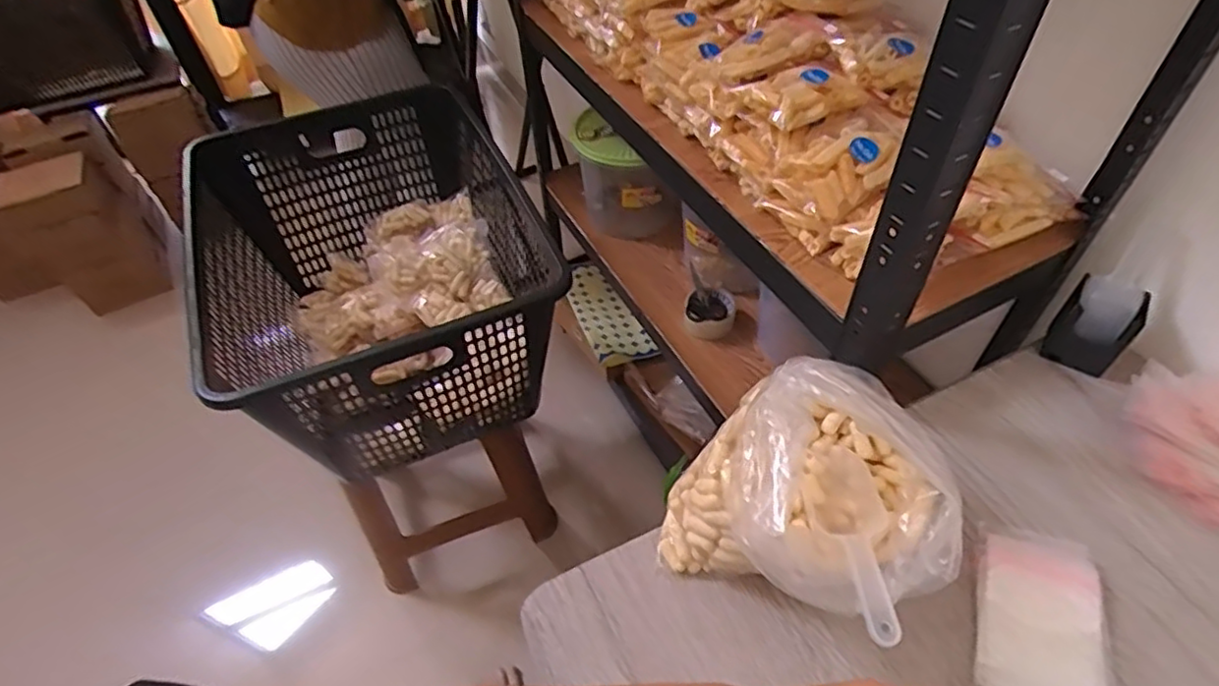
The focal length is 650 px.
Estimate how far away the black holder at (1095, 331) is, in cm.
66.6
